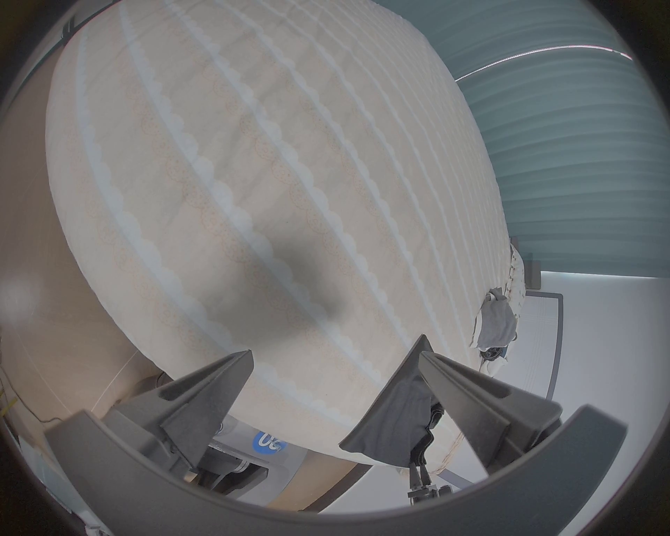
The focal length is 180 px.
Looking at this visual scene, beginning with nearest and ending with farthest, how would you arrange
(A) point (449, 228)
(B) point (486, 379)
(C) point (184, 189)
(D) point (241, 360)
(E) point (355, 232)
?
(B) point (486, 379), (D) point (241, 360), (C) point (184, 189), (E) point (355, 232), (A) point (449, 228)

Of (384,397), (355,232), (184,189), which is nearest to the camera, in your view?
(184,189)

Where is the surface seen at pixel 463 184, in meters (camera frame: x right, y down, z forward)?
(0.353, -0.228, 0.402)

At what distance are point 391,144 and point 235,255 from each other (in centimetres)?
26.4

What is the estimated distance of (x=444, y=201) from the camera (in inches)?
12.95

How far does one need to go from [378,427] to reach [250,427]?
20.6 cm

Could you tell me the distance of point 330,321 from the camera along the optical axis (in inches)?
7.47

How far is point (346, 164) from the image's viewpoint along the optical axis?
194mm

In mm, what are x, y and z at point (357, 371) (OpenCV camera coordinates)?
(31, 132, 214)

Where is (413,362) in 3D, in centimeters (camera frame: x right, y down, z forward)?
(13.4, 15.7, 26.7)

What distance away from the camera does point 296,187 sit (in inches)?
6.48

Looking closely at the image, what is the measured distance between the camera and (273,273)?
15.6 centimetres

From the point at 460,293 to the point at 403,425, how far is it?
1.053 feet

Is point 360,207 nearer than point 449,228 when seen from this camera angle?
Yes

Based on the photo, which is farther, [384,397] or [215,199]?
[384,397]

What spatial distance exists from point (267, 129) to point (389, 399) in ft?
1.254

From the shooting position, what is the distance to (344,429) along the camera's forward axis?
0.676 ft

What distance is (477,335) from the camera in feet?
1.554

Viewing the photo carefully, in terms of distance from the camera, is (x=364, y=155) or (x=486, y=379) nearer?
(x=486, y=379)

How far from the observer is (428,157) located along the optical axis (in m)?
0.298

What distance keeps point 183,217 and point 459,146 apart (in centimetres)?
67.0

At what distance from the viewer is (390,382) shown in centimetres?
24.8

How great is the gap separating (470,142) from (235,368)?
888mm
